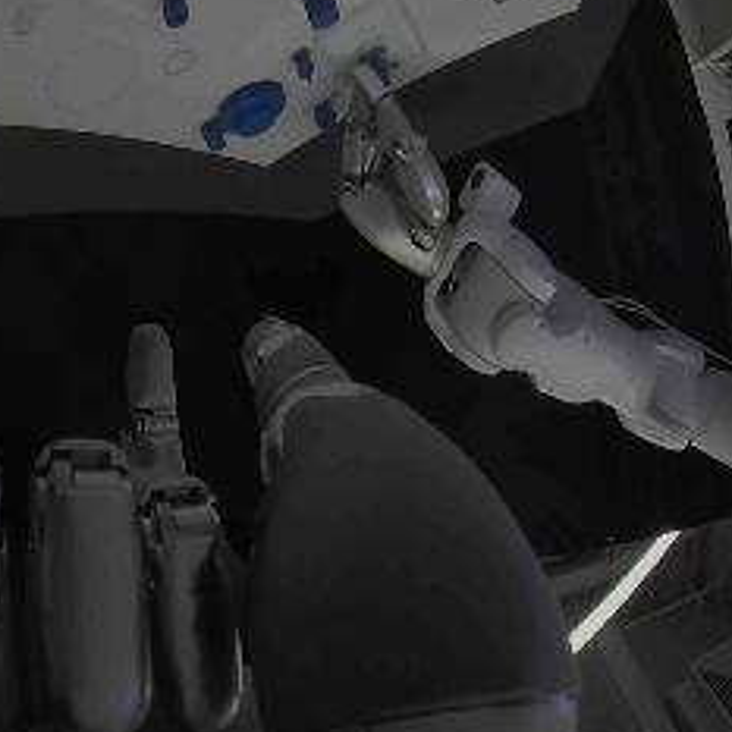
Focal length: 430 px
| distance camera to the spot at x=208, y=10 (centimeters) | 20.7 |
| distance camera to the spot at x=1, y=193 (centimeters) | 25.9 |
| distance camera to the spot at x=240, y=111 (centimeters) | 31.9 |
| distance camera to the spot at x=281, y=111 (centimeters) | 34.7 |
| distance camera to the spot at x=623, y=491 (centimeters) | 119.5 |
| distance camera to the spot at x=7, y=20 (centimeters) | 13.4 |
